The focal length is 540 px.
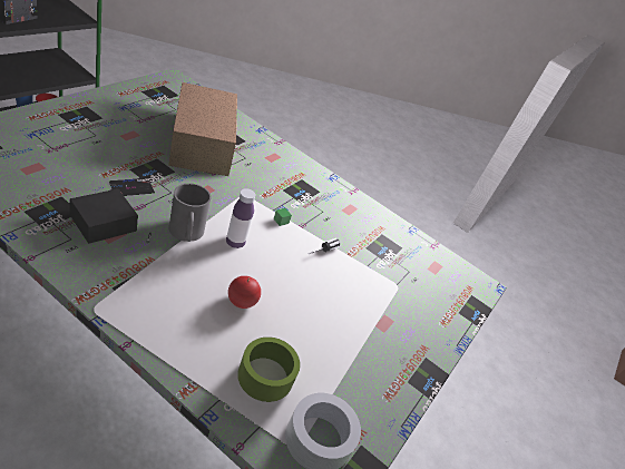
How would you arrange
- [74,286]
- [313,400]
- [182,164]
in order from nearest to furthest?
[313,400] → [74,286] → [182,164]

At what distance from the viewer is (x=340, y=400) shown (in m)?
0.87

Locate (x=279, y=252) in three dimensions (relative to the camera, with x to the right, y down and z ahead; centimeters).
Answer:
(-7.2, 3.9, 116.7)

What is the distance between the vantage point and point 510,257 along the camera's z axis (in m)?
2.80

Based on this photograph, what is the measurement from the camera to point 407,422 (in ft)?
3.08

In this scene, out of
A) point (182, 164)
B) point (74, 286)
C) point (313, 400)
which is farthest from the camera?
point (182, 164)

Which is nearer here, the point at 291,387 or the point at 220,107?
the point at 291,387

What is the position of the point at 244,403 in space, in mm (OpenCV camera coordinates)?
(-111, 276, 874)

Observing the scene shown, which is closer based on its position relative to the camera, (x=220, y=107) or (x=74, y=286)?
(x=74, y=286)

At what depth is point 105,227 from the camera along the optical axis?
103.5 centimetres

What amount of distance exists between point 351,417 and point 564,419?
1.59m

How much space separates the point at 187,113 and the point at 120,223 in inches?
14.47

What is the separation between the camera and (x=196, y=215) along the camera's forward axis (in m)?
1.07

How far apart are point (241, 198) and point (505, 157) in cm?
186.8

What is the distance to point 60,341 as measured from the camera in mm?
1732

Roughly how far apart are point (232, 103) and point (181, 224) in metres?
0.44

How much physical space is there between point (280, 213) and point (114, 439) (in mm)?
874

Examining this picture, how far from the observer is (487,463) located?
184.0cm

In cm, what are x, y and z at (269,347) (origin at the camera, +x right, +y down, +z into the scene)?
(-7.5, 19.4, 93.1)

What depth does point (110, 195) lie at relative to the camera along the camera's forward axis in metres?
1.09

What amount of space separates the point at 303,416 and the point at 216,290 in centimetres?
31.8

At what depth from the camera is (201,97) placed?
1.36m

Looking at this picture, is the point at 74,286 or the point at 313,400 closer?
the point at 313,400
